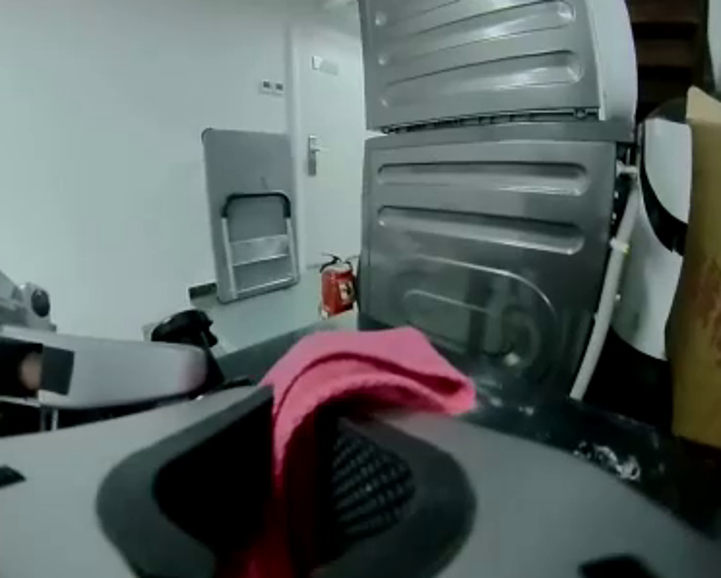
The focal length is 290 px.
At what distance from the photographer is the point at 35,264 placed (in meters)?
1.006

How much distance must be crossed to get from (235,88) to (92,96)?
95.9 cm

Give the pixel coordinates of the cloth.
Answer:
(353, 377)

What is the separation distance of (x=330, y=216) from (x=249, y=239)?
90.8 cm

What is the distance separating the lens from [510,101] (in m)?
0.424

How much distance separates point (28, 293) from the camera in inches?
4.11

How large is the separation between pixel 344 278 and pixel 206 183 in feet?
3.658

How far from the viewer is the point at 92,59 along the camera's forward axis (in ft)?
2.914

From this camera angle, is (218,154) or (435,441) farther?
(218,154)

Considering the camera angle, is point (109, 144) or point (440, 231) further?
point (109, 144)

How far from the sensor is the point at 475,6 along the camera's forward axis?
384mm

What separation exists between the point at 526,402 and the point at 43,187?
2.048 metres

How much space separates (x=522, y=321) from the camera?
52.6cm

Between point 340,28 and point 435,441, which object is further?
point 340,28

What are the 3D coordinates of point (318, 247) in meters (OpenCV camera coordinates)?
(-0.355, -0.358, 2.484)

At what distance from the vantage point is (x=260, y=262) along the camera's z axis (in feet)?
6.241

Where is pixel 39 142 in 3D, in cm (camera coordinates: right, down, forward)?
(-167.3, -73.9, 84.2)

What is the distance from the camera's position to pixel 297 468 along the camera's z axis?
0.103 m
